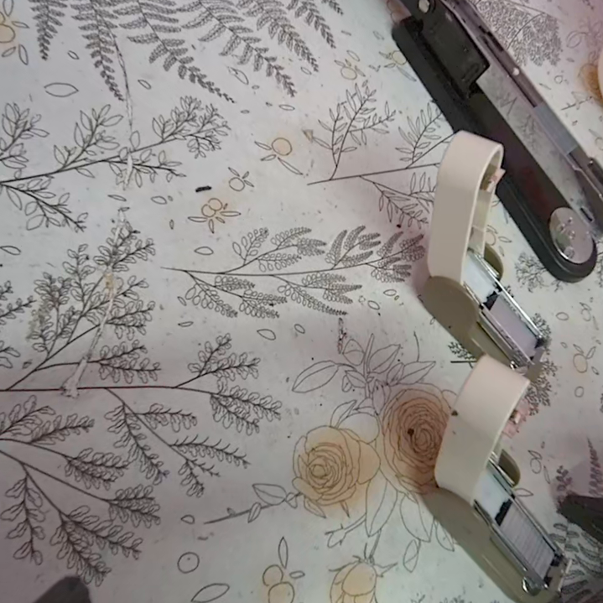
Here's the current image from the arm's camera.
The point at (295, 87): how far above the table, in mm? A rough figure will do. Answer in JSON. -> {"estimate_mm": 0}
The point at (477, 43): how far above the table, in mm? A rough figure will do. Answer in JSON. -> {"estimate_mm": 30}
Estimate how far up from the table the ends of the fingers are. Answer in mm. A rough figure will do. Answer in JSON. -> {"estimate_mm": 103}
